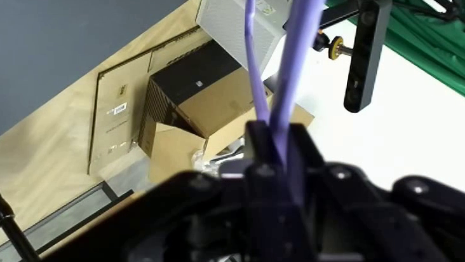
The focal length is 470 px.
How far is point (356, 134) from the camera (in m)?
2.60
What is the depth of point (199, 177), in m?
0.12
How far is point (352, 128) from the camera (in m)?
2.60
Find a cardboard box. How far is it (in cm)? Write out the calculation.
Location: (200, 109)
Opposite edges: (164, 68), (215, 154)
Apparent size = √((215 − 164)² + (154 − 68)²) = 100 px
True size ≈ 55.8 cm
Depth = focal length × true size / apparent size = 470 × 55.8 / 100 = 262.3 cm
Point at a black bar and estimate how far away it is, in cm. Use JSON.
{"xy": [0, 210], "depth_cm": 74.8}
